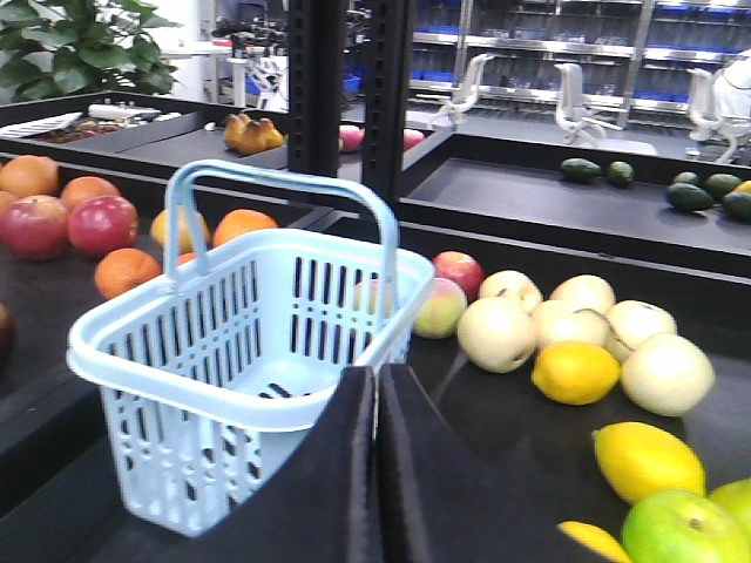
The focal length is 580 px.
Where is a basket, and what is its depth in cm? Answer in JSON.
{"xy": [215, 363], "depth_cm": 54.9}
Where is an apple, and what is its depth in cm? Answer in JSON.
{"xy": [35, 222], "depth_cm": 82.5}
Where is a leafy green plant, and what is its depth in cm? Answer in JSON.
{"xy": [68, 47], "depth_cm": 267.1}
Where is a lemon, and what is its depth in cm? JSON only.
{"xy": [642, 460], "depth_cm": 45.9}
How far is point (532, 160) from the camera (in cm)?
161.1
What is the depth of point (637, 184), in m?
1.510
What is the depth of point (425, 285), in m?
0.494
